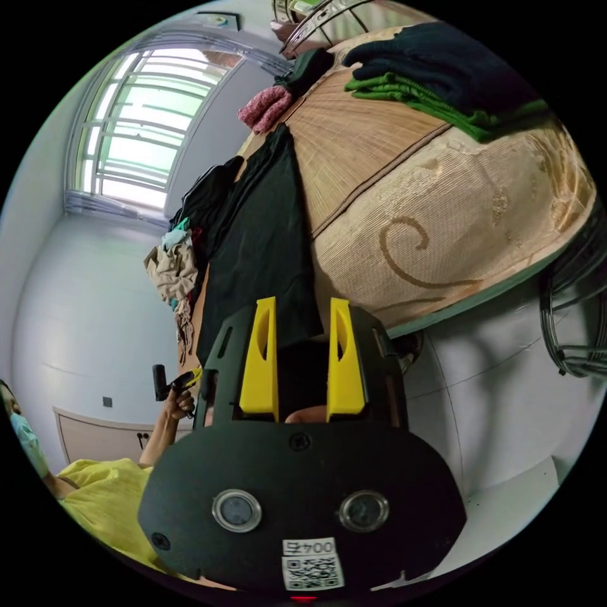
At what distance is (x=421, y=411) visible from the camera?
1.597 ft

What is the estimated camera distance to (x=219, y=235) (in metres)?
0.679

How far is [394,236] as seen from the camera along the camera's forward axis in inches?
6.40

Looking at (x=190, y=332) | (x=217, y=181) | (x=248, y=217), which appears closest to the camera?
(x=248, y=217)

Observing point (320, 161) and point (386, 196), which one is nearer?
point (386, 196)

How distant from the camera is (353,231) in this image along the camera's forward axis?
184 millimetres

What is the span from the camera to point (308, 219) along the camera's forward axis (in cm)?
24.3

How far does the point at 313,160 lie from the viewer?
271 millimetres

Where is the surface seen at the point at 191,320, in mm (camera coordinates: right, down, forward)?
(-802, 99, 1094)

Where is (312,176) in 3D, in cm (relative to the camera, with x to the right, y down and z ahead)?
(1.3, -22.9, 26.1)

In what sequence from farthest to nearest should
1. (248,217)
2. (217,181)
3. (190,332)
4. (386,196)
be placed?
(190,332)
(217,181)
(248,217)
(386,196)

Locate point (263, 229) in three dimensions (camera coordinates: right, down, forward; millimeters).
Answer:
(-88, -163, 346)

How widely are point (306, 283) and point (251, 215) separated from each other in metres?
0.332

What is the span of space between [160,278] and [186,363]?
0.630 m

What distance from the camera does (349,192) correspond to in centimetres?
19.0

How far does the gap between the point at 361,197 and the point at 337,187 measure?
0.174ft

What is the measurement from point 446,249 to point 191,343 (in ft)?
3.926

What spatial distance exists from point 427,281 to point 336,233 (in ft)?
0.410

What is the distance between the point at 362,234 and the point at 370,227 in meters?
0.012

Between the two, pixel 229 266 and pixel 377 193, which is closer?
pixel 377 193

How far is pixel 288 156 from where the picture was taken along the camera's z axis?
12.59 inches

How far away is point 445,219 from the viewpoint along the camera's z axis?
5.14 inches

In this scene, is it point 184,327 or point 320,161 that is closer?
point 320,161
